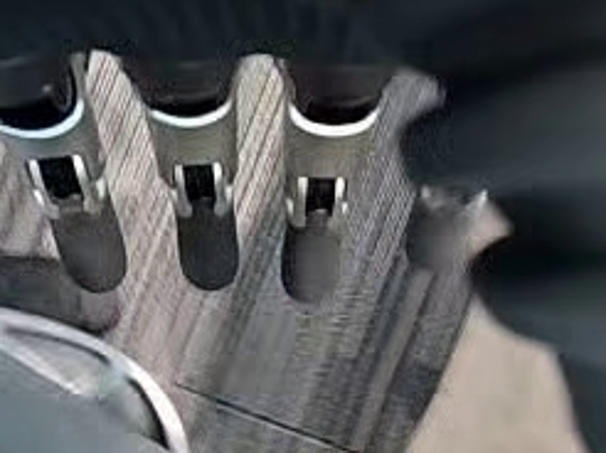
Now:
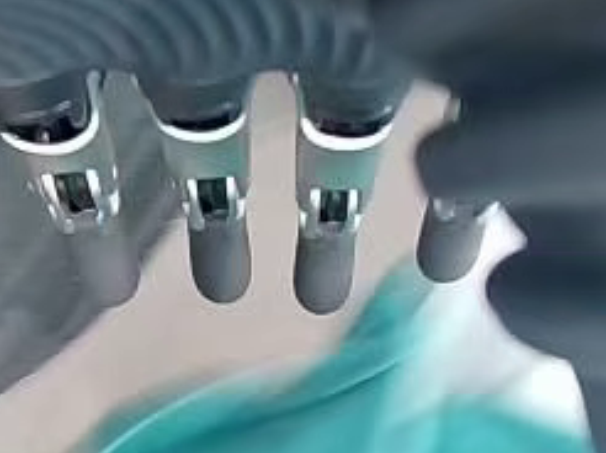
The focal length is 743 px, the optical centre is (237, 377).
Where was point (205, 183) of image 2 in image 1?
on the gripper
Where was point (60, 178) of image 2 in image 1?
on the gripper
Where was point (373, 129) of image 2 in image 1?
on the gripper
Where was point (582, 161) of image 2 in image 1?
on the gripper
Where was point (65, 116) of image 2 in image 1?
on the gripper
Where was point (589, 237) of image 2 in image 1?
on the gripper
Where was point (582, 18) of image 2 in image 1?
on the gripper
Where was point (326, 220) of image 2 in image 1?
on the gripper
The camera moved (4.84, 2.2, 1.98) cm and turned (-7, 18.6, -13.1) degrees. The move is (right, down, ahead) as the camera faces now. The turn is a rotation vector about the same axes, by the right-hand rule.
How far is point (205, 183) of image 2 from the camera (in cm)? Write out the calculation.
Same point in image 1: it moves with the camera, so can't triangulate
Depth by eye ≈ 16.0 cm
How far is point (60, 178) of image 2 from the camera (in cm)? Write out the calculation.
Same point in image 1: it moves with the camera, so can't triangulate
Depth by eye ≈ 13.8 cm
